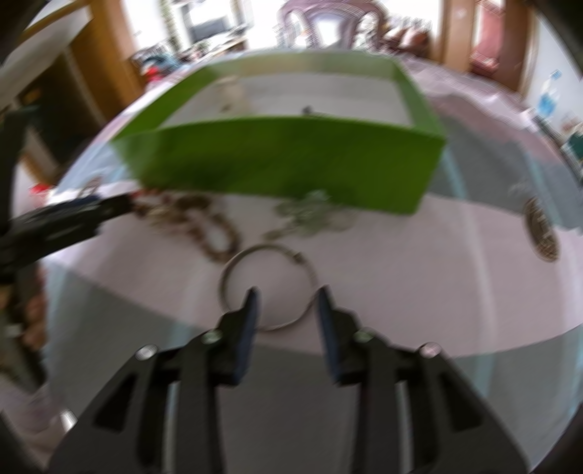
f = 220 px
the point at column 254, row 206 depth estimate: 18 centimeters
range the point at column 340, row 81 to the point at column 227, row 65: 16 centimeters
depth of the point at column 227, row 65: 25 centimeters
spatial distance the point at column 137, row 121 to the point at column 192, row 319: 21 centimeters
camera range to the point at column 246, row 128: 12 centimeters
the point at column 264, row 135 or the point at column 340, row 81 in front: The point at column 264, row 135
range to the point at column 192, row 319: 13 centimeters
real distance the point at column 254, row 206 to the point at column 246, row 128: 7 centimeters
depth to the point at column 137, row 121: 18 centimeters
